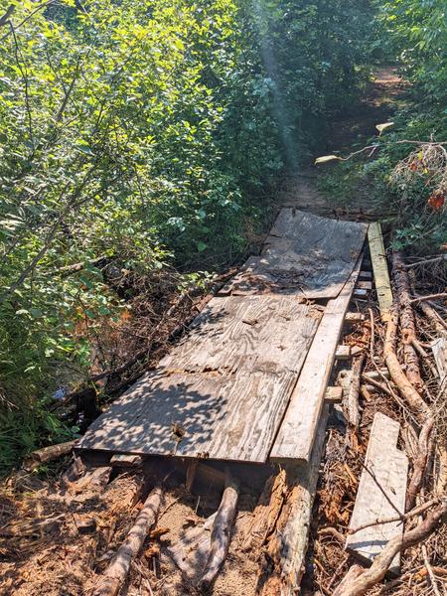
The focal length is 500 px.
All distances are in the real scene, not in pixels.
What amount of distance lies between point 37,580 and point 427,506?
2162mm

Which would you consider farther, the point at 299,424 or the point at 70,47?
the point at 70,47

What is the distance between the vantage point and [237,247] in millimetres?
7387

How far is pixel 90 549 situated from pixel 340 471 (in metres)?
1.71

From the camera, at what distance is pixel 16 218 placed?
2990 millimetres

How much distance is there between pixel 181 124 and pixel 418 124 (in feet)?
13.6

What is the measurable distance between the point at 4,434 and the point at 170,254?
256 centimetres

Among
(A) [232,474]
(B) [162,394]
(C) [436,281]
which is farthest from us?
(C) [436,281]

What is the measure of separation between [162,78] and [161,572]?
4113 mm

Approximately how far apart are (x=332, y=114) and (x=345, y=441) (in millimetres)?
10417

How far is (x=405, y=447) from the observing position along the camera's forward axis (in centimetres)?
367

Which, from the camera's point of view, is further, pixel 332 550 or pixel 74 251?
pixel 74 251

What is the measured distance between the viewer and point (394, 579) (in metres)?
2.67

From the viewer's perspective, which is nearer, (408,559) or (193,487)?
(408,559)

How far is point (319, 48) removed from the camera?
35.7 ft

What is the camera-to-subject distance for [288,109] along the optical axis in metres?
9.93

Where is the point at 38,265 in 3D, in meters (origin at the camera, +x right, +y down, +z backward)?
(-1.41, -0.25, -3.83)

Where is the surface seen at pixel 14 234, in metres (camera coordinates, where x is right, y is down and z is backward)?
(-1.35, -0.41, -3.23)

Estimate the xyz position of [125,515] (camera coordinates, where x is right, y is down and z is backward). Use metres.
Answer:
(-0.60, 1.34, -3.10)

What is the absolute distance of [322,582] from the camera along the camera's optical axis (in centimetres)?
279

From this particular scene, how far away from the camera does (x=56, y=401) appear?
4176 millimetres

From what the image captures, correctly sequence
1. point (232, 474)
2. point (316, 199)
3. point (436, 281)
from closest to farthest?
point (232, 474) < point (436, 281) < point (316, 199)

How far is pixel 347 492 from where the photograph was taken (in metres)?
3.34
